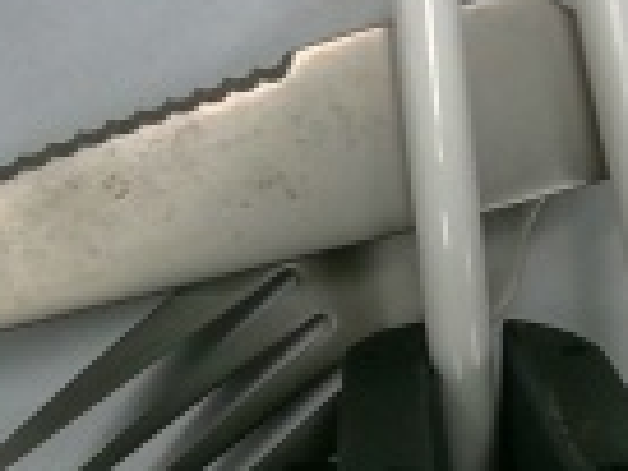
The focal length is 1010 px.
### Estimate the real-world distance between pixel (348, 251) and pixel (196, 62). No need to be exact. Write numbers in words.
one inch

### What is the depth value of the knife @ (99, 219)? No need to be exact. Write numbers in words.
four inches

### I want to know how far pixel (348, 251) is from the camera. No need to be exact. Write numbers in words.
four inches

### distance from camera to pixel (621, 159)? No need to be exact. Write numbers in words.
four inches

